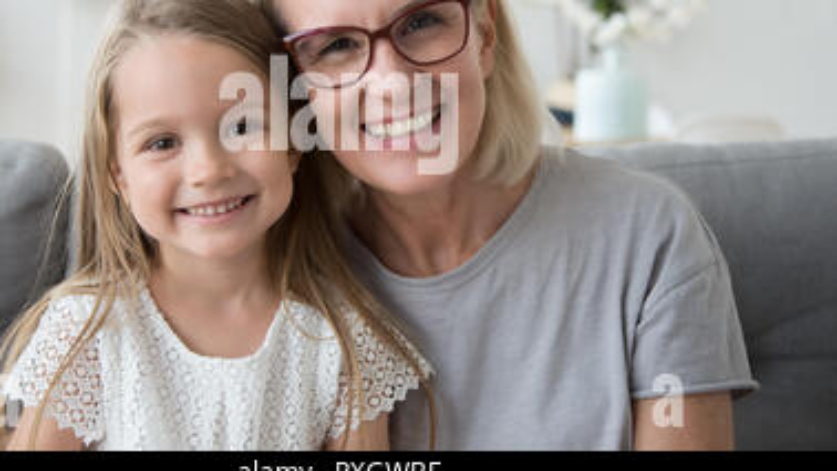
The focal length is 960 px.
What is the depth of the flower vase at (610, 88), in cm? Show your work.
Edge pixels: (611, 46), (610, 141)
True span: about 27.0 cm
Span in pixels = sqrt((611 - 610)^2 + (141 - 46)^2) = 95 px
Depth = focal length * true span / span in pixels = 960 * 27.0 / 95 = 272.8 cm
